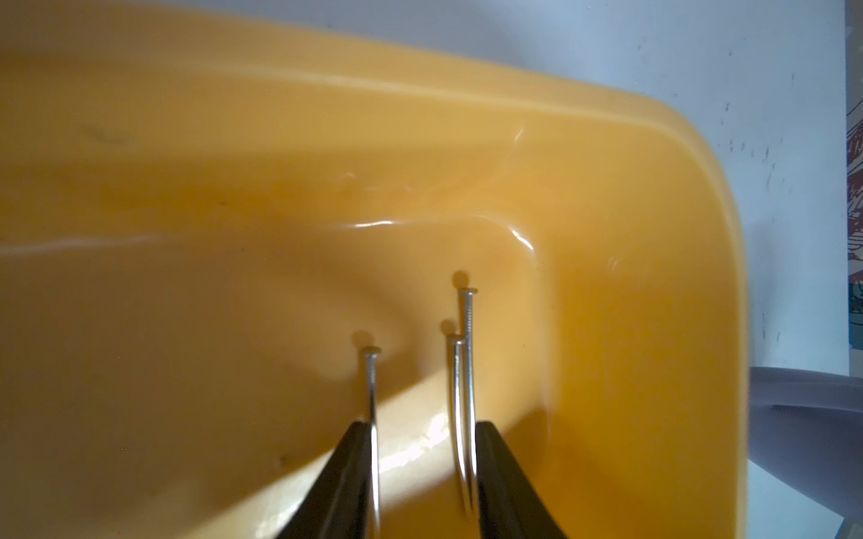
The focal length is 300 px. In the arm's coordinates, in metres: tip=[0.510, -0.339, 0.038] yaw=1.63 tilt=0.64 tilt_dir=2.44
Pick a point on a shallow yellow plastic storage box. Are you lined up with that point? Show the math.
Shallow yellow plastic storage box: at (677, 232)
Where the gripper would land if lowered vertically: (407, 412)
Gap right in the picture ≈ 0.060 m
Gap up in the picture ≈ 0.059 m
Picture right, in the arm's axes = (cos(yaw), sin(yaw)) = (cos(1.63), sin(1.63)) = (-0.059, 0.998)
Picture up, in the arm's axes = (-sin(yaw), cos(yaw)) = (-0.998, -0.059)
Move = gap right × picture right + gap up × picture up = 0.060 × (-0.059, 0.998) + 0.059 × (-0.998, -0.059) = (-0.062, 0.056) m
Goal = tip + move = (0.510, -0.339) + (-0.062, 0.056) = (0.448, -0.283) m
Distance to move = √((-0.062)² + 0.056²) = 0.084 m
Lined up (within 0.02 m)? 0.084 ≥ 0.02, so no
